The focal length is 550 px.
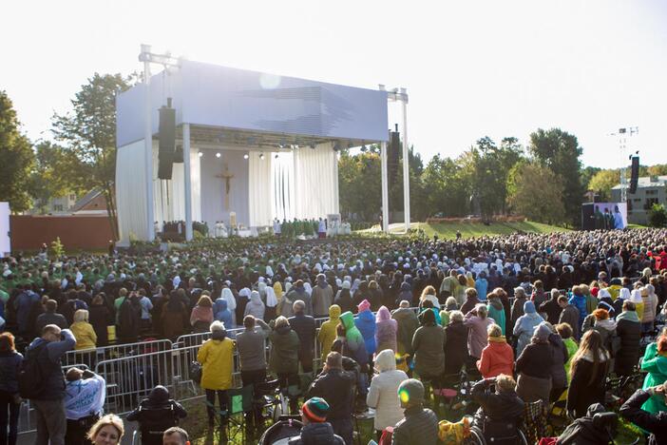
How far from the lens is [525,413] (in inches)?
195

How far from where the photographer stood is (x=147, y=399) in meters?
4.46

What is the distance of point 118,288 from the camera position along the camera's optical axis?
36.2 feet

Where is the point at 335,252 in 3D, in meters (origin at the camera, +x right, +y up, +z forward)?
(0.07, -0.91, 16.66)

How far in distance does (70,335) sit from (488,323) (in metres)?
4.80

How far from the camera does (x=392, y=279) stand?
12234mm

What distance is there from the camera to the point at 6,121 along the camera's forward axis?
32.5 m

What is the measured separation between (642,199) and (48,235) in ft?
234

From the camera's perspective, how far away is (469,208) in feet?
159

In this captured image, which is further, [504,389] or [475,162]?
[475,162]

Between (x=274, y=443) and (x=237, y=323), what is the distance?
273 inches

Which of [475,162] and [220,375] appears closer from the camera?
[220,375]

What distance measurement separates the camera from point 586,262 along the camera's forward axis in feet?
44.8

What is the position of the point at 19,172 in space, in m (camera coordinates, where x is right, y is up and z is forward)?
(-18.61, 2.96, 32.59)

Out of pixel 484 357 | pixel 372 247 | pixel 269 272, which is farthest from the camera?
pixel 372 247

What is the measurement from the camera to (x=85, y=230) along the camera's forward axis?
37.0 m

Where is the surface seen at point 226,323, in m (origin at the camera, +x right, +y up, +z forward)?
(-1.67, -1.59, 8.62)

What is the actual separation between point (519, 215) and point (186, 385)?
133 ft

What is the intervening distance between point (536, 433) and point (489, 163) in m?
53.1

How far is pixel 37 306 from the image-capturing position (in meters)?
9.18

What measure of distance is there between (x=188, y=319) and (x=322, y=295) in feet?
8.09

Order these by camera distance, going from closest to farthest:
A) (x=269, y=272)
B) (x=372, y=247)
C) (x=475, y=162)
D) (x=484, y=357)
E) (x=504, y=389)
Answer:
1. (x=504, y=389)
2. (x=484, y=357)
3. (x=269, y=272)
4. (x=372, y=247)
5. (x=475, y=162)

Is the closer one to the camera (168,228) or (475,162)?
(168,228)
